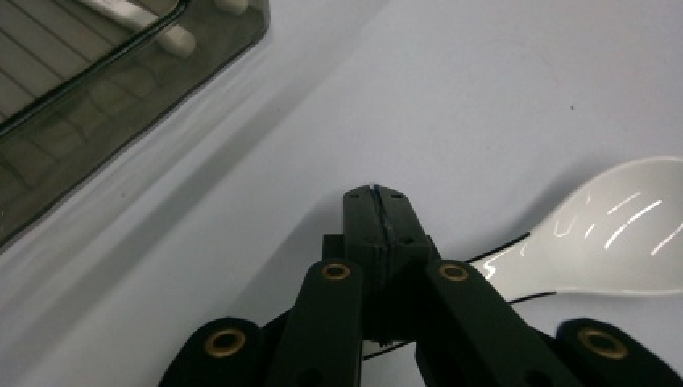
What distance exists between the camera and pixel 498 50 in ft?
0.498

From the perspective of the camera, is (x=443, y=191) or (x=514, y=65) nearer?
(x=443, y=191)

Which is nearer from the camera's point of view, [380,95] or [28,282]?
[28,282]

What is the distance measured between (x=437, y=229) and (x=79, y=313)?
0.111m

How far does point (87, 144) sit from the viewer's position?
0.340 feet

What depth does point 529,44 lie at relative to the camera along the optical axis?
6.10 inches

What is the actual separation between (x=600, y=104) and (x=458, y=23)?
0.069m

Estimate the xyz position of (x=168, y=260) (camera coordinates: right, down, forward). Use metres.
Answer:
(-0.053, 0.020, 0.107)

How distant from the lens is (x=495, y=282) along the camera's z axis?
0.313 feet

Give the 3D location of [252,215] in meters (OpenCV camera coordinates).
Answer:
(-0.029, 0.007, 0.115)

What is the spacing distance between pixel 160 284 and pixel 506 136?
5.21 inches

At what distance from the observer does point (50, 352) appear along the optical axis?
94 mm

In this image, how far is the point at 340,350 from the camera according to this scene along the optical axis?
0.167ft

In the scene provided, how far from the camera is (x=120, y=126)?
110mm

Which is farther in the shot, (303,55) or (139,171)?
(303,55)

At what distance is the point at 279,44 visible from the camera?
0.467 ft

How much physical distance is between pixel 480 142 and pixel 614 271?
6.0cm
